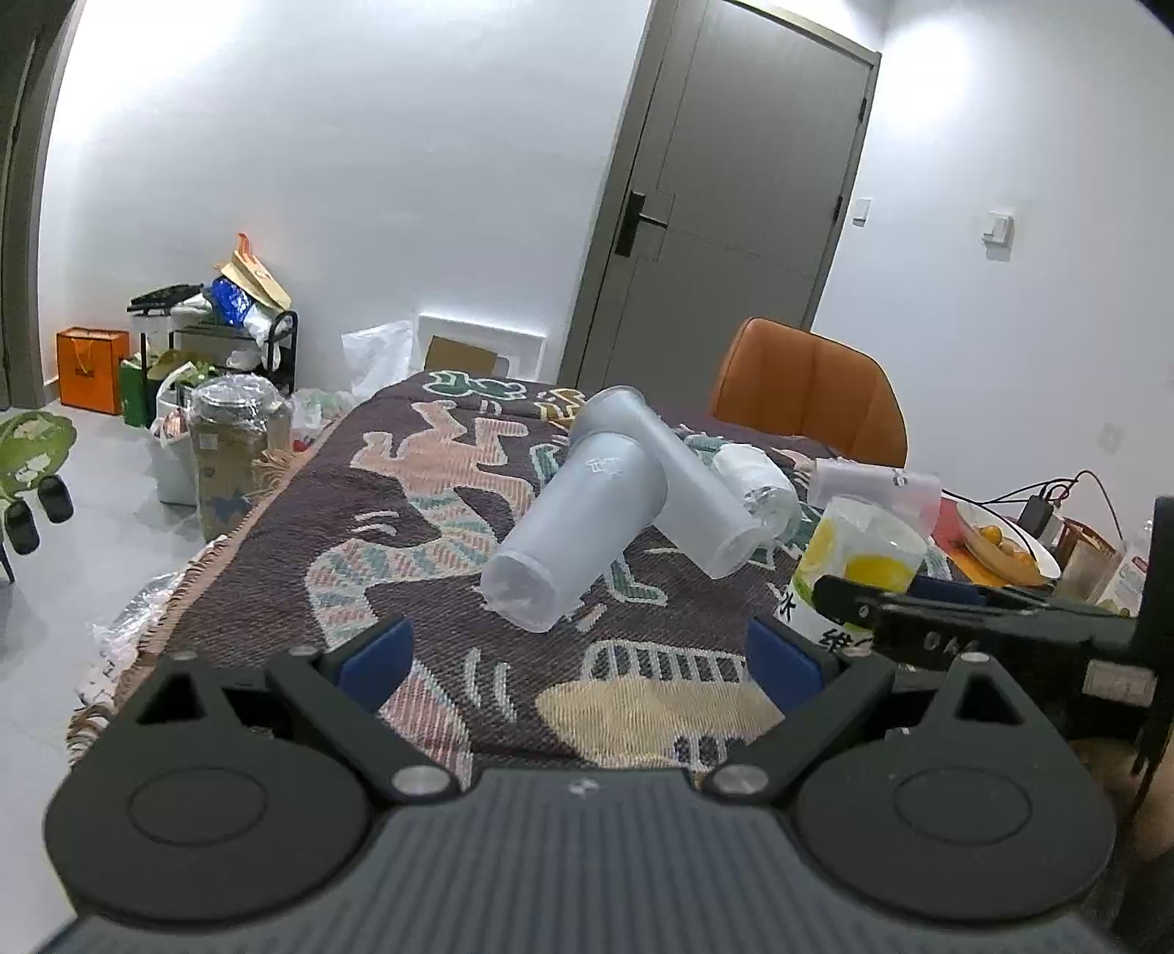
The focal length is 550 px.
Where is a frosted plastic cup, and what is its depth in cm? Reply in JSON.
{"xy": [609, 488], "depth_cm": 35.6}
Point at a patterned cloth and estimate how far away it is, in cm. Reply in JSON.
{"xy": [401, 505], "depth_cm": 39.3}
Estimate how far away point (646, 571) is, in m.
0.396
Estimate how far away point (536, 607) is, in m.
0.303
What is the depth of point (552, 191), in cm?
162.0
